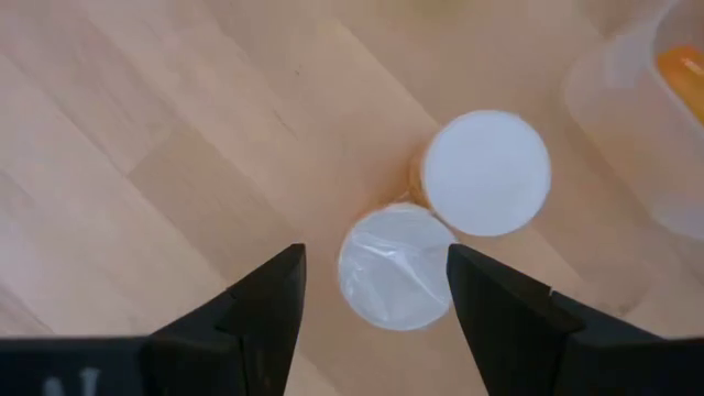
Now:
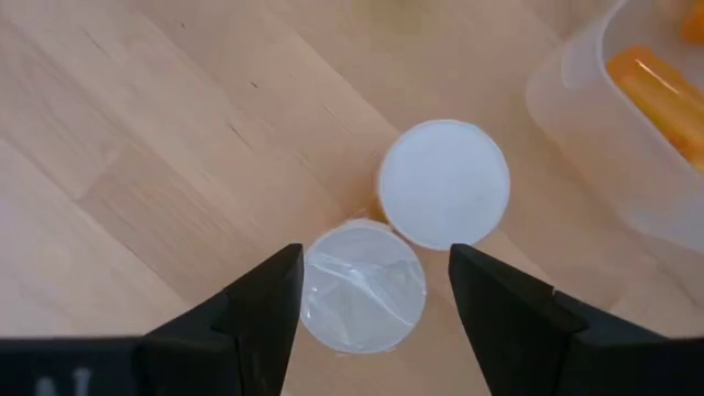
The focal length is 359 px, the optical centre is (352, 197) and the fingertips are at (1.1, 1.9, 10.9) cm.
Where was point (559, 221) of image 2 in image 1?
[590, 216]
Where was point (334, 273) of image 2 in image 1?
[377, 252]
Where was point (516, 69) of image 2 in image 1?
[556, 64]
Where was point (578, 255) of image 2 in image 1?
[605, 250]
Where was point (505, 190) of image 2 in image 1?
[546, 180]
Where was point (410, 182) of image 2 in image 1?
[454, 170]
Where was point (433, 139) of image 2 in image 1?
[478, 128]
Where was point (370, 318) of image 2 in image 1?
[408, 297]
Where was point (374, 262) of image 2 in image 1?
[414, 244]
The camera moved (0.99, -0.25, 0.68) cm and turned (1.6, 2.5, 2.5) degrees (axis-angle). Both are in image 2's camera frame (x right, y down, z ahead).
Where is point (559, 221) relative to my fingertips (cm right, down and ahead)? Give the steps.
Match in image 1: (590, 216)
Lens distortion: small, but the parallax is too slight for a reliable depth
Depth by eye: about 18.6 cm
Right of the camera = (x - centre x) * depth / focal length = (559 - 352) * 18.6 / 359 = 10.7 cm
Down from the camera = (y - centre y) * depth / focal length = (221 - 197) * 18.6 / 359 = 1.2 cm
Offset = (right, down, depth) - fingertips = (10.7, 1.2, 18.6) - (1.1, 1.9, 10.9) = (9.6, -0.7, 7.7) cm
Between the fingers? no
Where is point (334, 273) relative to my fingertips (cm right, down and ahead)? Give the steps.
Match in image 1: (377, 252)
Lens distortion: small
Without the rotation = (377, 252) rotated by (-1.6, -2.5, -2.5) degrees = (364, 261)
Shift in x = 364 - 334 = 30 px
Pixels from centre = 364 - 352 = 12 px
Depth = (focal length * move right - pixels from centre * move ahead) / shift = (359 * 0.99 - 12 * 0.68) / 30 = (355.41 - 8.16) / 30 = 347.25 / 30 = 11.6 cm
Right of the camera = (x - centre x) * depth / focal length = (334 - 352) * 11.6 / 359 = -0.6 cm
Down from the camera = (y - centre y) * depth / focal length = (273 - 197) * 11.6 / 359 = 2.5 cm
Offset = (right, down, depth) - fingertips = (-0.6, 2.5, 11.6) - (1.1, 1.9, 10.9) = (-1.7, 0.6, 0.7) cm
Between the fingers? yes
